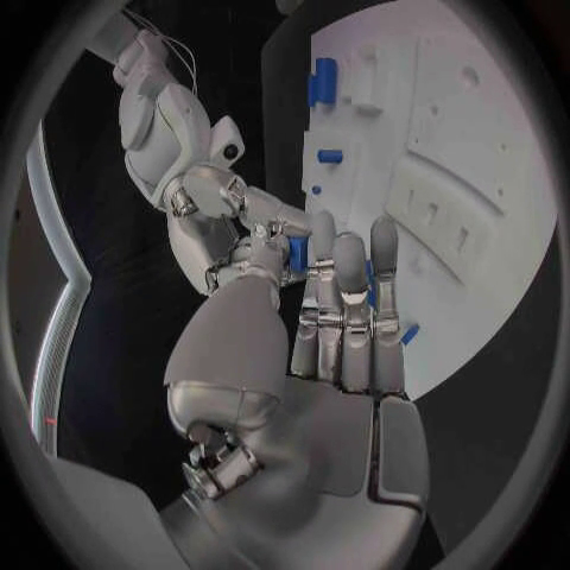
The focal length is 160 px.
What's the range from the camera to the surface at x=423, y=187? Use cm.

11.7cm

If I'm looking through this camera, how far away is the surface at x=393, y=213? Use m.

0.157m

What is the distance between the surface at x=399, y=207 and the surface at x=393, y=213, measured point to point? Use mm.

10mm

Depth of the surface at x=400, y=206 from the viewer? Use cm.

14.6cm

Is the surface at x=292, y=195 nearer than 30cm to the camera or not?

no

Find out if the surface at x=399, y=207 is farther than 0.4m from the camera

no

